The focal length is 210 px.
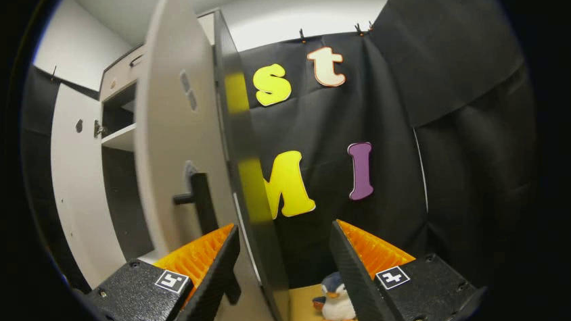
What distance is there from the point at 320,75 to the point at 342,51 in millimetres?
221

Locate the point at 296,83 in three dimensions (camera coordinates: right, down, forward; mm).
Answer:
(52, -390, 858)

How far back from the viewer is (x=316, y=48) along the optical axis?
2.840ft

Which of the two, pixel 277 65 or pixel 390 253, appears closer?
pixel 390 253

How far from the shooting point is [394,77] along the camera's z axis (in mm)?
811

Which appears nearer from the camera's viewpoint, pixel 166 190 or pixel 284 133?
pixel 166 190

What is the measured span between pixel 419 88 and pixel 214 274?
95.9cm

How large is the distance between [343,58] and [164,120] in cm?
94.7

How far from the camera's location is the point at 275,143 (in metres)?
0.84

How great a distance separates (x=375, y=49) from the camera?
82.9 centimetres

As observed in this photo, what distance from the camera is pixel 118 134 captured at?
1.343 feet

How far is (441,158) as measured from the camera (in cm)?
67.9

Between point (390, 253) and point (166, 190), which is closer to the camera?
point (390, 253)

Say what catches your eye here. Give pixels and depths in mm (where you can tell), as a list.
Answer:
- black cloth wall (440, 132): 650 mm
- toy penguin (335, 303)

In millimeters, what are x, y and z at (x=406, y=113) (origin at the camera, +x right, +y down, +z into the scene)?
(583, -247, 826)

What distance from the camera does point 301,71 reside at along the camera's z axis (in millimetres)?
860

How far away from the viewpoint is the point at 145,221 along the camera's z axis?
58.2cm

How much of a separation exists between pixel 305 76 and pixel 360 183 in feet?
1.94
